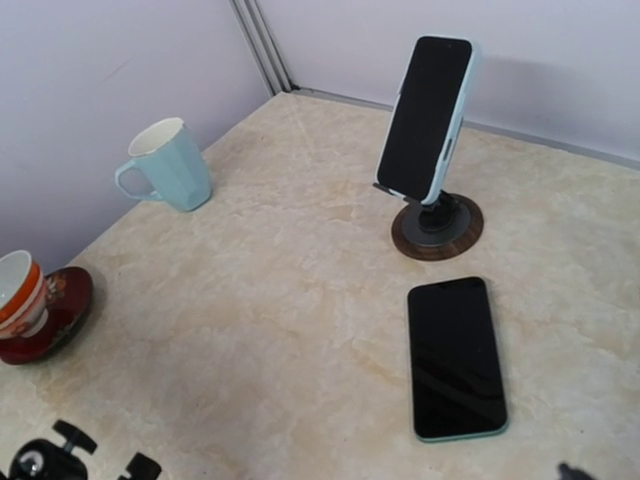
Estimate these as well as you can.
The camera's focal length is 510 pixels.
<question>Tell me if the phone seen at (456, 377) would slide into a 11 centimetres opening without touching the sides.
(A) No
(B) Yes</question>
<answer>B</answer>
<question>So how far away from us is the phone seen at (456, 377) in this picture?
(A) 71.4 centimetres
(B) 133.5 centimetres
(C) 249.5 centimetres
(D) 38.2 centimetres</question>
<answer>D</answer>
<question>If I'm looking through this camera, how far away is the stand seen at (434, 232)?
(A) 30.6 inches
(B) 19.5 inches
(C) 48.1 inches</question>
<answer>B</answer>
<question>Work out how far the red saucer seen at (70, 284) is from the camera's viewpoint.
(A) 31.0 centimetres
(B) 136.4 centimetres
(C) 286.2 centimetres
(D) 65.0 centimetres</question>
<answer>D</answer>
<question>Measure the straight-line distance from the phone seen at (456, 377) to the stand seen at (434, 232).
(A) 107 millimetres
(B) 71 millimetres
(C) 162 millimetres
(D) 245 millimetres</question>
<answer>C</answer>
